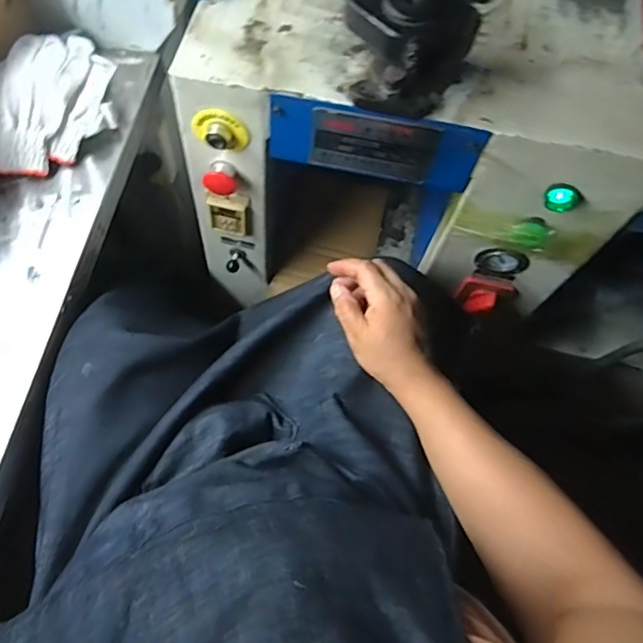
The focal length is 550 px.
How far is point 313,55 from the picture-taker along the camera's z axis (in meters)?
0.522

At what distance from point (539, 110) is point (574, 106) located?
0.102 feet

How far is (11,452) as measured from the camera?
0.528 metres

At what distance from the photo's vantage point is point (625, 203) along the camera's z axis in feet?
1.821

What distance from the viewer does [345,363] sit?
545mm

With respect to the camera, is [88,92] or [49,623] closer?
[49,623]

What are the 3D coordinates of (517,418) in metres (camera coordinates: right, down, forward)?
(0.301, 0.148, 0.905)

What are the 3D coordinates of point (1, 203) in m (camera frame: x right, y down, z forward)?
(-0.386, -0.143, 0.621)

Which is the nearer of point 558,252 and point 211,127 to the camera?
point 211,127

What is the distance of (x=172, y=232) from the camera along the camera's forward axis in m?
0.944

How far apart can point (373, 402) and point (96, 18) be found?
62.5 centimetres

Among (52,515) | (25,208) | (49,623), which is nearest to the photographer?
(49,623)

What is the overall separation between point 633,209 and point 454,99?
206mm

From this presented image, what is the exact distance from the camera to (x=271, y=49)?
521 millimetres

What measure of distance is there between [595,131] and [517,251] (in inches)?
6.02

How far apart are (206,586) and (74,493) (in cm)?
26.0

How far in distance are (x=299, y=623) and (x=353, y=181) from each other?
737 mm

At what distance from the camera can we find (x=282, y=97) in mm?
510

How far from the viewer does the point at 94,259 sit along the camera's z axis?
0.642 m

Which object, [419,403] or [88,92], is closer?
[419,403]

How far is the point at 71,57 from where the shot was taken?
64.3 centimetres

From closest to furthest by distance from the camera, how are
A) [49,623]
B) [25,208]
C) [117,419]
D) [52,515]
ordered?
[49,623] → [52,515] → [117,419] → [25,208]

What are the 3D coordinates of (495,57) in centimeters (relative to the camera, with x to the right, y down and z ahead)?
(16.4, -25.6, 54.1)
